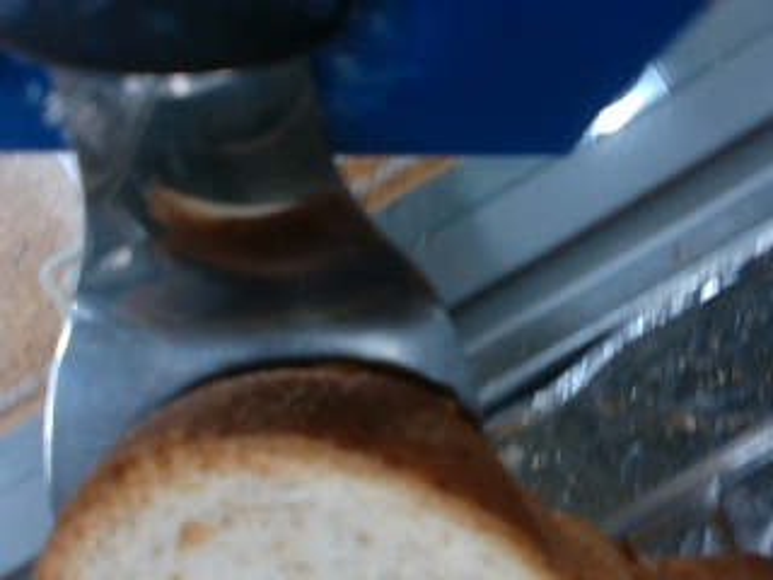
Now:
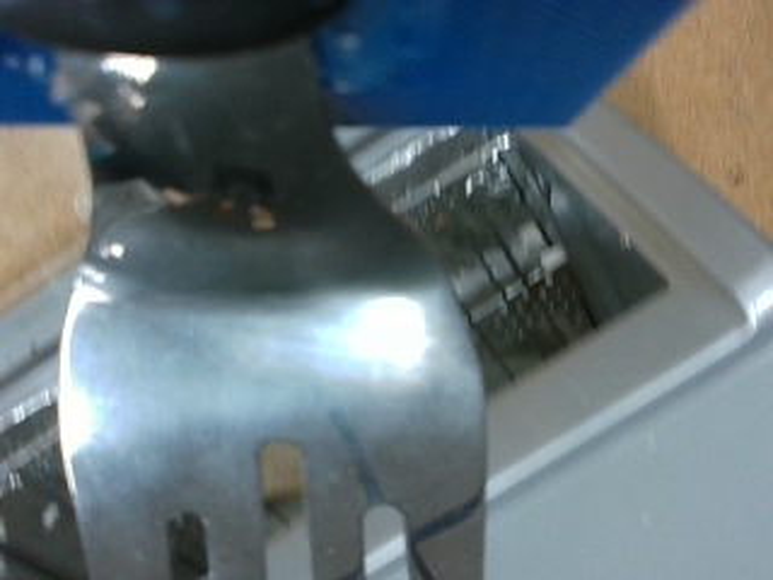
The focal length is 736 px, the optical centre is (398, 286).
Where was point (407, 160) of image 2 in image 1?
out of view
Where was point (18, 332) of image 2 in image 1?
out of view
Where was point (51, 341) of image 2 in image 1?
out of view
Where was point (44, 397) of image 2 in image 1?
out of view
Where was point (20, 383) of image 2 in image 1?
out of view
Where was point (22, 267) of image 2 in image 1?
out of view
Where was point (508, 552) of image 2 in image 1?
out of view
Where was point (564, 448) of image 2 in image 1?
out of view
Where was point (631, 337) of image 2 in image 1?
out of view
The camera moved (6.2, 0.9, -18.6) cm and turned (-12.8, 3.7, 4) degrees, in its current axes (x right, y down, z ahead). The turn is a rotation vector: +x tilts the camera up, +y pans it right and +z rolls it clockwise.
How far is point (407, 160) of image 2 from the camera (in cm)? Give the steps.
Match in image 1: out of view, so can't triangulate
Depth by eye ≈ 31.6 cm
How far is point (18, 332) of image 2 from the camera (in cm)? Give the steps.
Match in image 1: out of view, so can't triangulate
Depth by eye ≈ 33.0 cm
